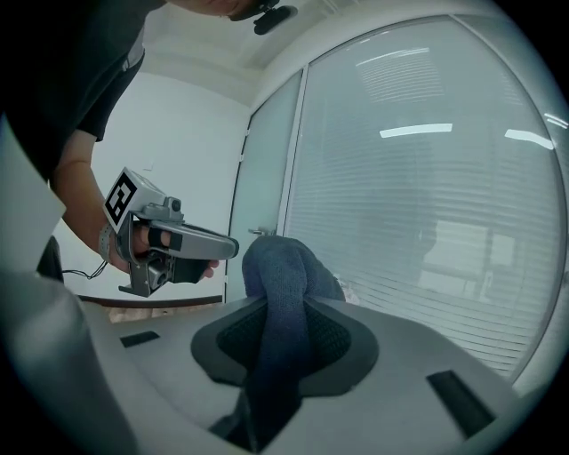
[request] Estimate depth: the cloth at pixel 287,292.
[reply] 9 cm
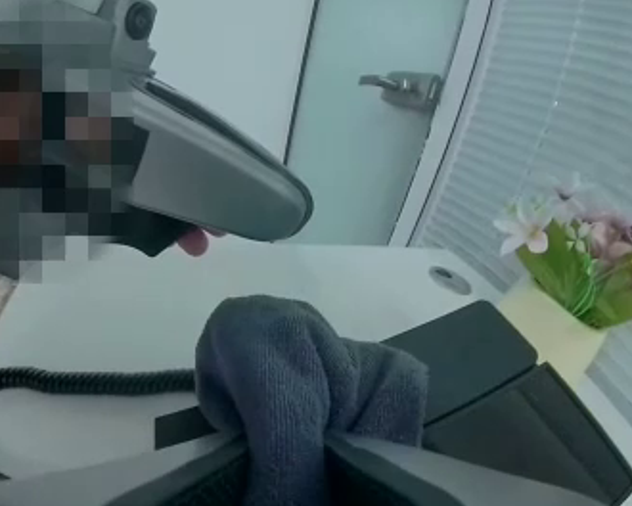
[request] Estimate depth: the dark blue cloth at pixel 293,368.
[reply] 10 cm
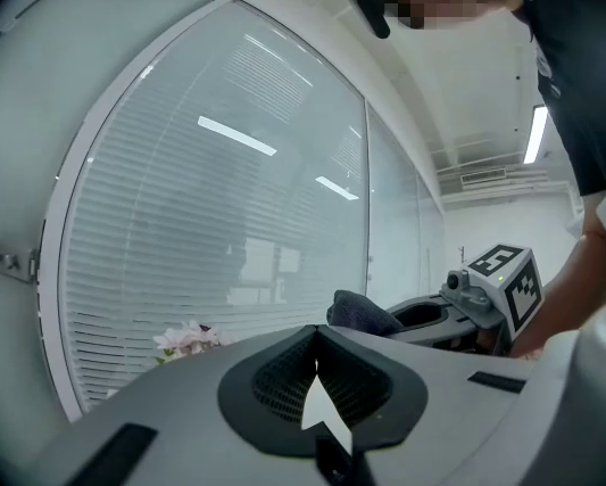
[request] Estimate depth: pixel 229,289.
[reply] 43 cm
